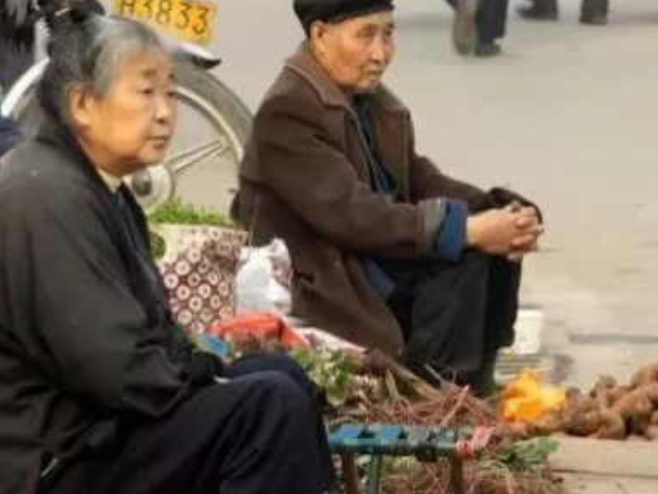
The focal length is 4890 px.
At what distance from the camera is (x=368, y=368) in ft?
39.1

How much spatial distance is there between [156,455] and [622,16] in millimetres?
20573

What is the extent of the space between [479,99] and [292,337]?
11860 mm

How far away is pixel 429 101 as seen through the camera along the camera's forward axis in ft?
77.7

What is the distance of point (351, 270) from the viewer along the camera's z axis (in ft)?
40.9

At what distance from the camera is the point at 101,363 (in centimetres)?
852

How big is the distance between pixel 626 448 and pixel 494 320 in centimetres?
52

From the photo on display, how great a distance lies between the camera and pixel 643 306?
632 inches

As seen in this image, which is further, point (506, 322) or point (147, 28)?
point (506, 322)

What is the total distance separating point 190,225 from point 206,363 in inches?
142

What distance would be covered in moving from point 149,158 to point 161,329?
317 millimetres

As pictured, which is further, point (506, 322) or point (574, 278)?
point (574, 278)

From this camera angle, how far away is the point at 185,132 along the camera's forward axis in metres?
17.5

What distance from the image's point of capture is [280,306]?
42.5 feet

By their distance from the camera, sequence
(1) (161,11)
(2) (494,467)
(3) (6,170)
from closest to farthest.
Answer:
(3) (6,170)
(2) (494,467)
(1) (161,11)

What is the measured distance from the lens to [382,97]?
1258 centimetres

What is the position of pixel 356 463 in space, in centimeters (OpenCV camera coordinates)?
(6, 50, 1131)

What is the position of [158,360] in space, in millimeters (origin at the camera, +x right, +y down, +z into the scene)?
(-303, 201, 8678)

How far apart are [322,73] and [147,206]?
2.01 metres

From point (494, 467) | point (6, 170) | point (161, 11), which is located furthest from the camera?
point (161, 11)

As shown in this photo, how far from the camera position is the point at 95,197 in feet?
28.6

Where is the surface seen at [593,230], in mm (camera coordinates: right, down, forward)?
(994, -62, 18399)
